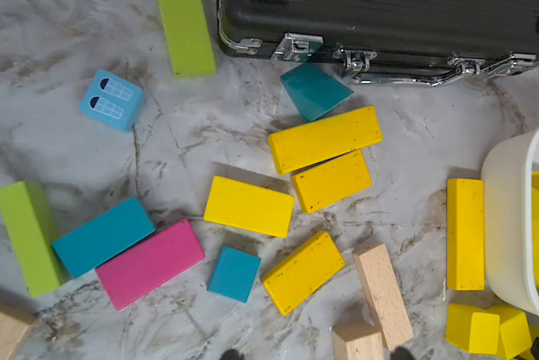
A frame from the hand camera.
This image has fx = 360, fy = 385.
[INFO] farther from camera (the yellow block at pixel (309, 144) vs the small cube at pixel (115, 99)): yellow block
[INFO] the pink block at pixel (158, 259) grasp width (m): 0.029
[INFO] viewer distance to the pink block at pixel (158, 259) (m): 0.235
